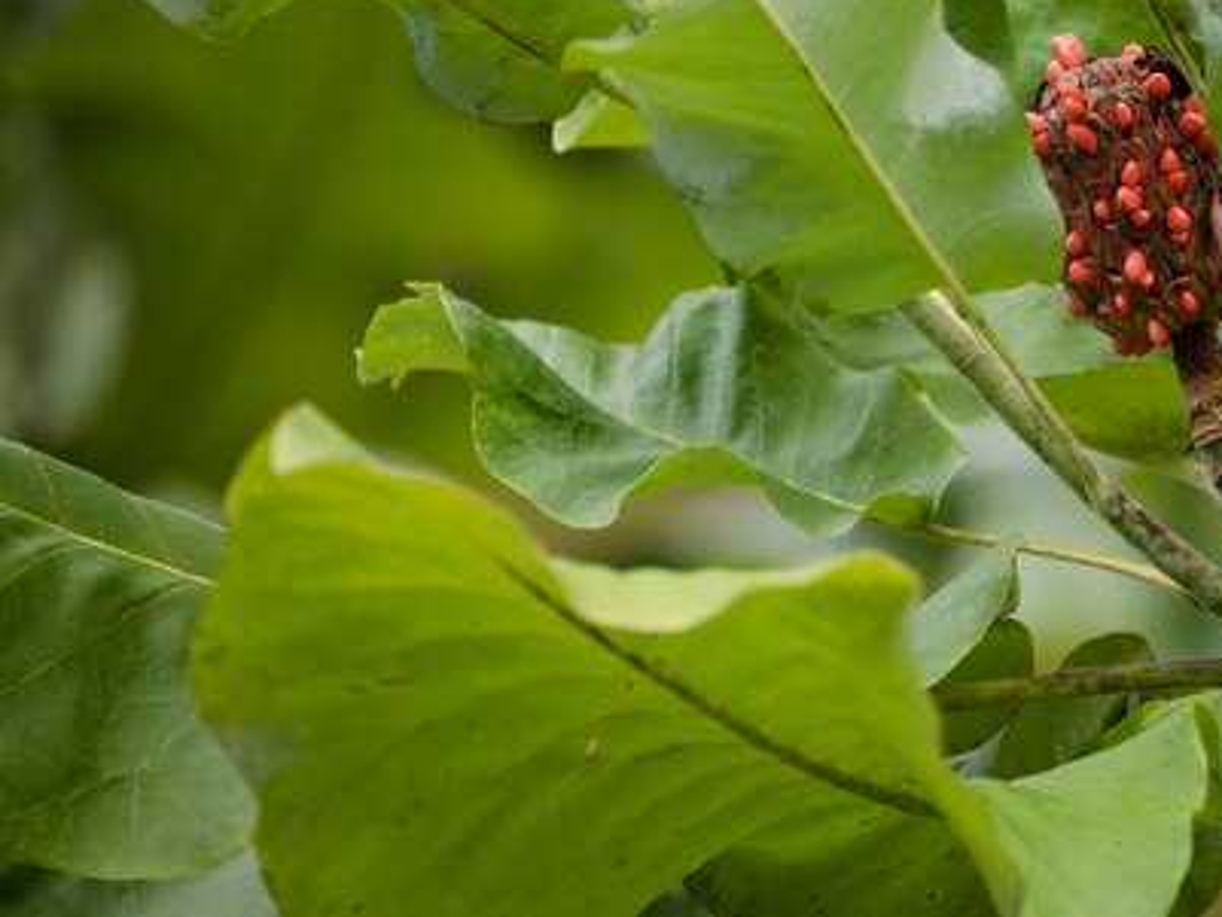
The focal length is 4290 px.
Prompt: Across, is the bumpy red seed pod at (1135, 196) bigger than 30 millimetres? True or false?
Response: true

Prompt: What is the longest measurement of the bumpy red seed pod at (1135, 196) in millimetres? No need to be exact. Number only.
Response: 81

